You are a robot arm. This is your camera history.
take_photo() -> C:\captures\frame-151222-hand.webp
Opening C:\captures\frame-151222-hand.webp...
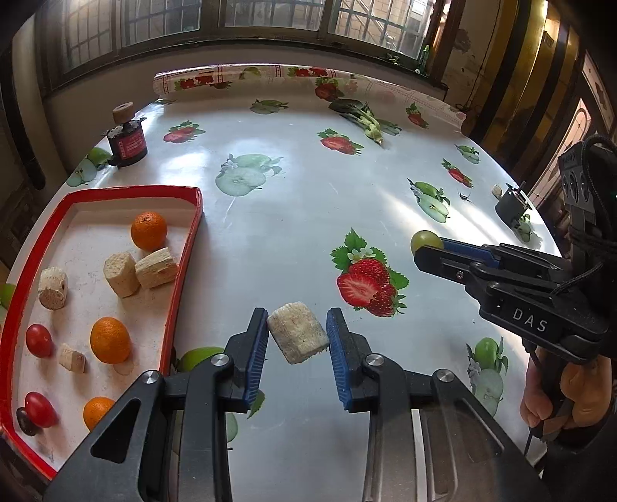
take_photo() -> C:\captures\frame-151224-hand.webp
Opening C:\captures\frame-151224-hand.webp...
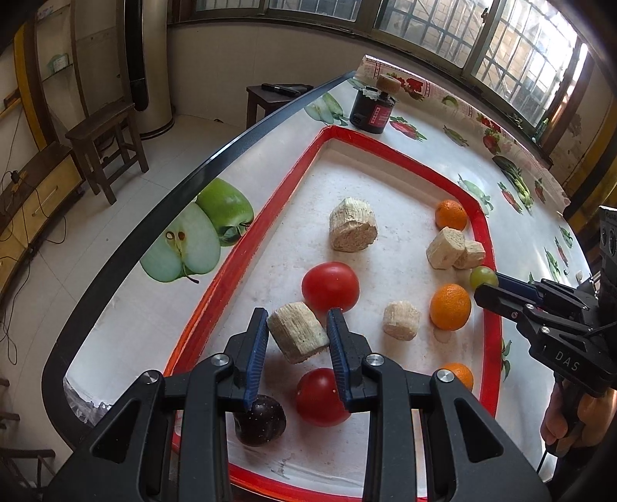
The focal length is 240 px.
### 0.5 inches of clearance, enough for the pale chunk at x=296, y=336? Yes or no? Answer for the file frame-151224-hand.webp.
No.

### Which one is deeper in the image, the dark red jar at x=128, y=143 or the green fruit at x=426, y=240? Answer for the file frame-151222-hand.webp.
dark red jar

